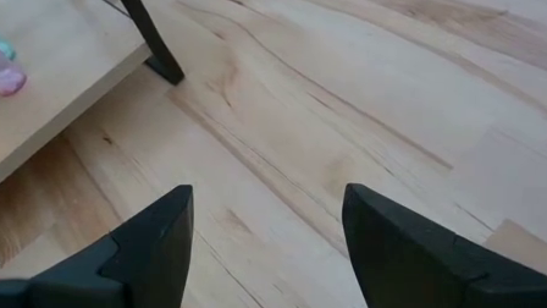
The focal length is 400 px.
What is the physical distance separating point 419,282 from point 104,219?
0.694ft

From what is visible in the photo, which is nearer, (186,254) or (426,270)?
(426,270)

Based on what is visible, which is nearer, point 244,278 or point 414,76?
point 244,278

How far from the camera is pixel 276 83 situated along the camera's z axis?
0.876 ft

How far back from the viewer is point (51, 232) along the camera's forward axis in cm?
24.2

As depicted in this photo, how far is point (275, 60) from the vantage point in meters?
0.279

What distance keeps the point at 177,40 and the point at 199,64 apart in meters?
0.039

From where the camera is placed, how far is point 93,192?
0.252 m

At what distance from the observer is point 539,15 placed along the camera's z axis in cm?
25.1

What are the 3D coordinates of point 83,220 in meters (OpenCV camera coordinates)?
(-0.120, 0.042, 0.242)

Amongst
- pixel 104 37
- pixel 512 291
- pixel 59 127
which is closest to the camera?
pixel 512 291

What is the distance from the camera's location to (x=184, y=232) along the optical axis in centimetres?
9.3

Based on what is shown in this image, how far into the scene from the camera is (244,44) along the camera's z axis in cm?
29.4

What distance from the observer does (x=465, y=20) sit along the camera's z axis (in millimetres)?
261

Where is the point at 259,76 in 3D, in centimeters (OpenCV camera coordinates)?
(-1.0, -5.4, 27.4)

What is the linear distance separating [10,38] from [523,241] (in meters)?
0.370

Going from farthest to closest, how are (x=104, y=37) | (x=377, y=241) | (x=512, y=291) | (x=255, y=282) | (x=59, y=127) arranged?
(x=104, y=37)
(x=59, y=127)
(x=255, y=282)
(x=377, y=241)
(x=512, y=291)

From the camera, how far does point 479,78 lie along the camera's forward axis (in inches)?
9.33

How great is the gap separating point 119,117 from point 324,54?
6.04 inches

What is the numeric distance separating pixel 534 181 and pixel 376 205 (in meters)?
0.148

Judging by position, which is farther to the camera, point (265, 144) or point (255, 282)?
point (265, 144)

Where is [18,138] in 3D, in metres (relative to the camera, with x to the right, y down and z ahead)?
(-0.161, -0.009, 0.236)

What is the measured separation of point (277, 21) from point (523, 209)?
0.196m
